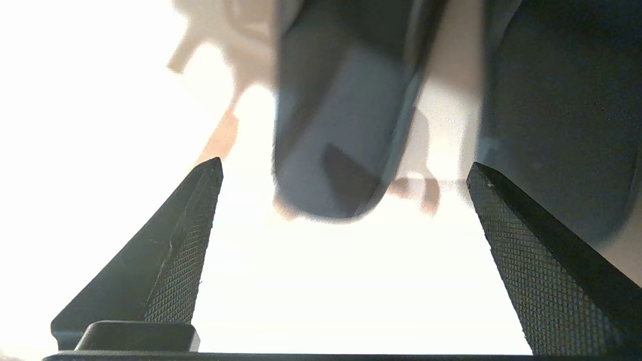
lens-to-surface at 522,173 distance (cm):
18.9
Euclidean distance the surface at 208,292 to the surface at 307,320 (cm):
10.8
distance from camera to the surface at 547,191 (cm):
18.8
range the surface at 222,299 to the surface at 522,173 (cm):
29.2
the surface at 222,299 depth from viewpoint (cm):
33.2
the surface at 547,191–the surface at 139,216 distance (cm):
33.1
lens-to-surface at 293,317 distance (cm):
31.8
